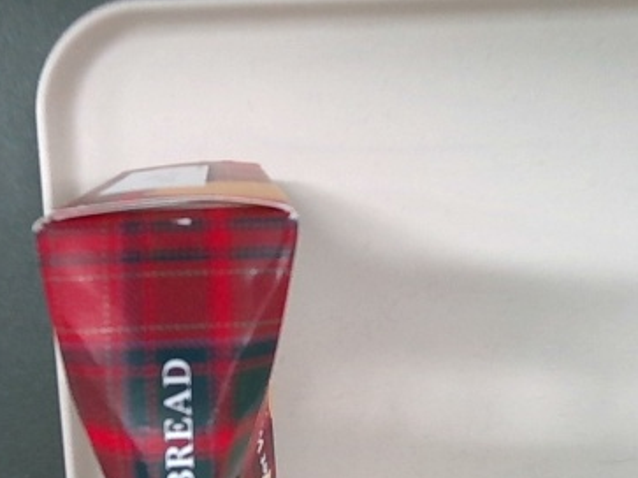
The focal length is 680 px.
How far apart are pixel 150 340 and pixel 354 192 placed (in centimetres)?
12.7

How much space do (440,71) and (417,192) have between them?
0.040 metres

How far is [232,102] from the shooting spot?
22.5 centimetres

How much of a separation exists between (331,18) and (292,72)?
0.021 meters

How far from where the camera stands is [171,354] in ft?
0.379

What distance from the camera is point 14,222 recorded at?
22.2 centimetres

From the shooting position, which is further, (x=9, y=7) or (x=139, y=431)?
(x=9, y=7)

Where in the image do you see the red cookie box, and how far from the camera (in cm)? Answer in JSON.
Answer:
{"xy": [171, 366], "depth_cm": 11.5}

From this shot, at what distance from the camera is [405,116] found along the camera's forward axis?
23.1 cm

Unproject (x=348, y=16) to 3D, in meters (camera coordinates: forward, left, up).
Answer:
(0.226, -0.009, 0.071)

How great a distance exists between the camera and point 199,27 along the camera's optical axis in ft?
0.726

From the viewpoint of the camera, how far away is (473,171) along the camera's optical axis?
0.772ft

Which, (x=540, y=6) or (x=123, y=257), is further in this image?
(x=540, y=6)

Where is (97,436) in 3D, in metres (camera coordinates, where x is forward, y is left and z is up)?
(0.118, 0.040, -0.036)

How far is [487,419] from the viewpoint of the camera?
243 millimetres

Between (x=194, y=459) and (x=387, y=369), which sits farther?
(x=387, y=369)

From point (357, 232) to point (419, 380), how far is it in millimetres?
56

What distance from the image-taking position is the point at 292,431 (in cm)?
23.5

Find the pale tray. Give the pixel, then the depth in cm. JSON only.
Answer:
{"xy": [514, 294], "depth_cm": 24.0}
